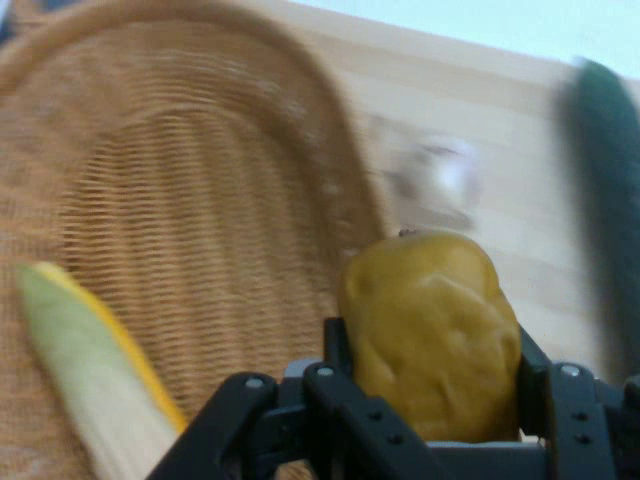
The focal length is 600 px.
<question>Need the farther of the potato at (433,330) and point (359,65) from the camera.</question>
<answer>Point (359,65).</answer>
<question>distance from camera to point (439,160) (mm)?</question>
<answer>397 mm.</answer>
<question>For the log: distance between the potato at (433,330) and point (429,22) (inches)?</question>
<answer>12.7 in.</answer>
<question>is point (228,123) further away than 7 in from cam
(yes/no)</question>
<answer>Yes.</answer>
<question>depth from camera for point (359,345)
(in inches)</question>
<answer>6.4 in.</answer>
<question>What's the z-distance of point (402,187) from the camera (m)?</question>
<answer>0.397 m.</answer>
